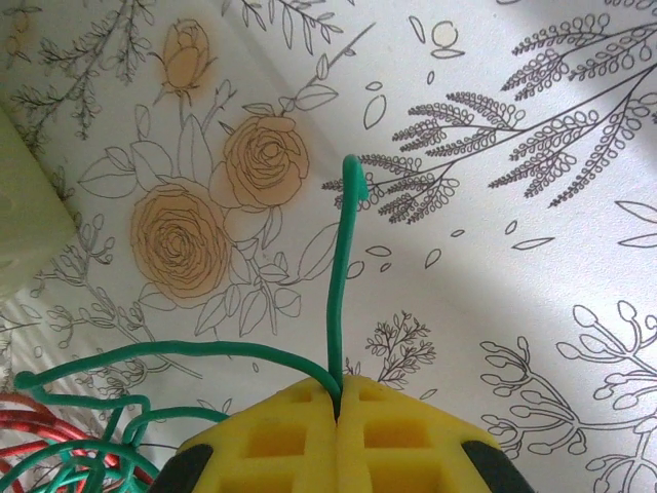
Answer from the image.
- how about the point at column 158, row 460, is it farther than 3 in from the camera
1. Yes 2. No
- 1. Yes
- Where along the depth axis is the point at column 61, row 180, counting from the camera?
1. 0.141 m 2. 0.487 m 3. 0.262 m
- 1. 0.141 m
